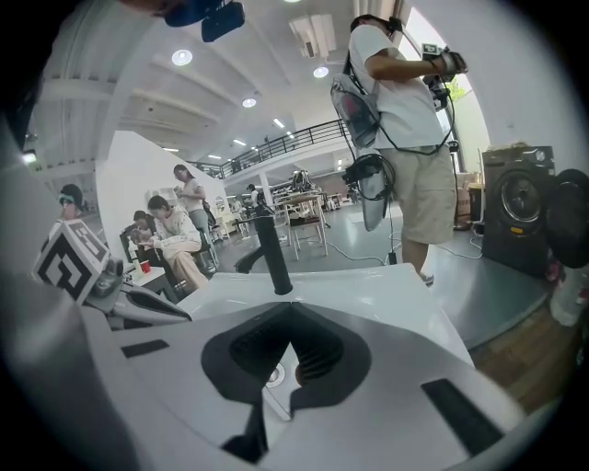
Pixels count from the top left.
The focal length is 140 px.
How far apart are the point at (275, 162) and the point at (340, 193) in real space, point to point? A rough figure will do. Answer in a sentence.
In the real scene, the point at (275, 162) and the point at (340, 193) are separated by 3.0 metres, point to point.
How far apart are the point at (372, 263) and the point at (287, 201) in real space, point to point? A rough figure will do. Answer in a sentence.
In the real scene, the point at (372, 263) and the point at (287, 201) are separated by 1.0 metres, point to point.
How far apart are the point at (270, 110) and the point at (380, 239) in real space, point to point? A rough figure will do. Answer in a sentence.
In the real scene, the point at (270, 110) and the point at (380, 239) are separated by 6.5 metres, point to point.
What's the depth of the point at (270, 110) in this frame? A rough figure will do. Answer in a sentence.
From the viewpoint of this photo, the point at (270, 110) is 4.7 metres away.
Could you estimate how far the point at (395, 268) is from the camera? A rough figure will do. Answer in a sentence.
The photo places the point at (395, 268) at a depth of 0.3 metres.
Depth reading at the point at (287, 201)? A rough figure will do. Answer in a sentence.
Relative to the camera, the point at (287, 201) sits at a depth of 1.4 metres.
Compared with the point at (372, 263), is the point at (275, 162) farther from the camera? Yes or no?
Yes
